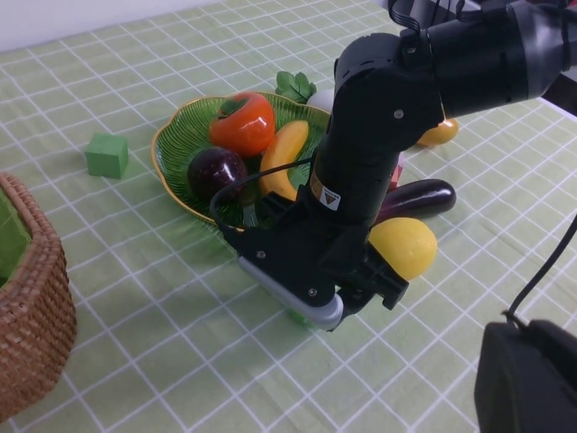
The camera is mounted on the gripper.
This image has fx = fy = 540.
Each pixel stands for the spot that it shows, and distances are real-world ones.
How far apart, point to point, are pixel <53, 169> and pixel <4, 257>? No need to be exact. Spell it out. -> nineteen centimetres
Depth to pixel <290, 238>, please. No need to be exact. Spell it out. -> forty-one centimetres
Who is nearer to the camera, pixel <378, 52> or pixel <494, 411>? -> pixel <494, 411>
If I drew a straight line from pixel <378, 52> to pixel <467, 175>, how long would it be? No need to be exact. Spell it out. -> forty-four centimetres
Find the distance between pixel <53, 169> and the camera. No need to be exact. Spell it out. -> sixty-one centimetres
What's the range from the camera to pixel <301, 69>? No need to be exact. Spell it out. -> eighty-six centimetres
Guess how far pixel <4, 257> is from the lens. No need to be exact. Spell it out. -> forty-five centimetres
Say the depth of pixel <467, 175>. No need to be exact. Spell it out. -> seventy-three centimetres
